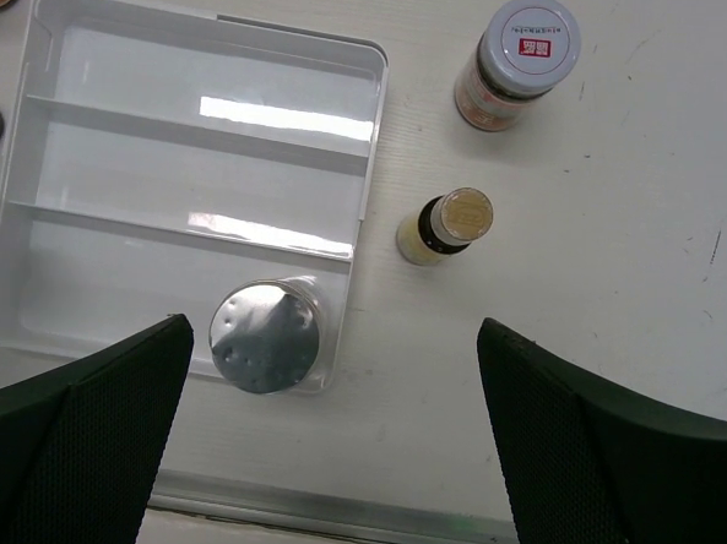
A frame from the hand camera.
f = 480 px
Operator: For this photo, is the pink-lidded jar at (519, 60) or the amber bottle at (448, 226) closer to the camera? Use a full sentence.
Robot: Weighing the pink-lidded jar at (519, 60) against the amber bottle at (448, 226) for camera distance, the nearer is the amber bottle.
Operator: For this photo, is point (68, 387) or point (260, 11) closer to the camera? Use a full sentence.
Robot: Weighing point (68, 387) against point (260, 11) for camera distance, the nearer is point (68, 387).
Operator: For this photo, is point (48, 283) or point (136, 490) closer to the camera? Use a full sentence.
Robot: Weighing point (48, 283) against point (136, 490) for camera distance, the nearer is point (136, 490).
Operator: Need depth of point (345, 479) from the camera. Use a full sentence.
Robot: The distance from the camera to point (345, 479) is 394 mm.
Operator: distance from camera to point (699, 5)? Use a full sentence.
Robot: The picture puts point (699, 5) at a depth of 411 mm.
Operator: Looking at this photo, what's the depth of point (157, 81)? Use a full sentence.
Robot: Point (157, 81) has a depth from the camera of 386 mm.
